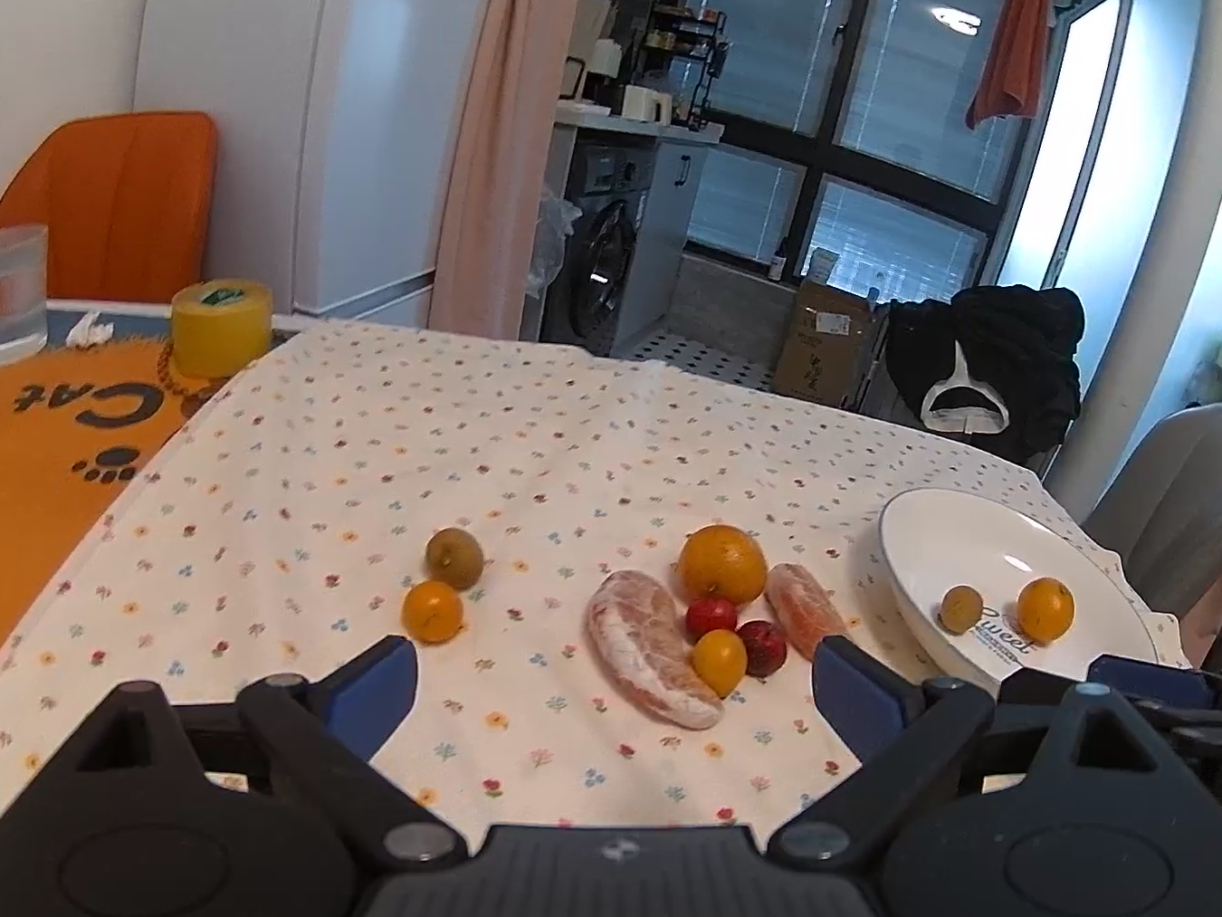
- Size comparison in the real world: which is bigger, the small orange fruit near (722, 564) or the small yellow fruit near (717, 657)?
= small orange fruit
- From the camera's view, does the brown-green fruit near (455, 559) sit to the right or to the left of the small yellow fruit near (717, 657)?
= left
- Going by the image alone, is the small orange fruit near (722, 564) on the right or the left of the brown-green fruit near (455, 559)?
= right
